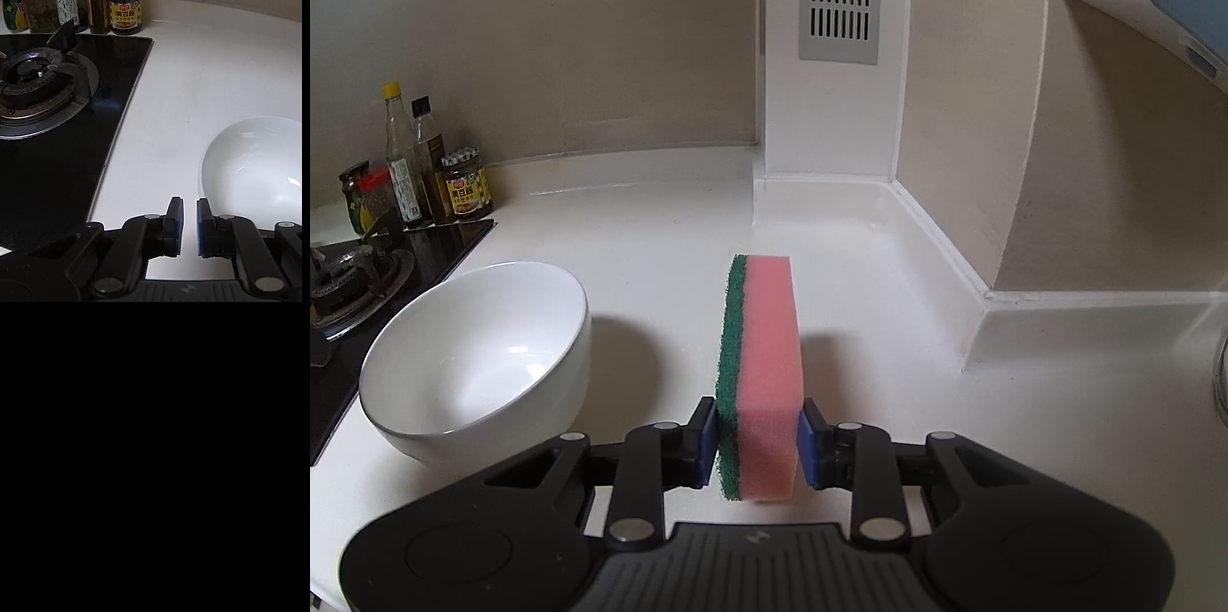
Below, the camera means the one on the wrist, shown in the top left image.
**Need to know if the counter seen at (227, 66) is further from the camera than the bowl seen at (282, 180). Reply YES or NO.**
YES.

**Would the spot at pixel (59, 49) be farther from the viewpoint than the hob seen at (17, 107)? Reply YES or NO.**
YES.

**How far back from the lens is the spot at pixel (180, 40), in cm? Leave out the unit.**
48

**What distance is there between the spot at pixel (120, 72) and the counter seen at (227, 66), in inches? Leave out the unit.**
7

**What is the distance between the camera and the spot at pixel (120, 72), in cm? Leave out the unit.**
41

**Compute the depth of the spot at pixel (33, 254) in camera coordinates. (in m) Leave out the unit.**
0.08

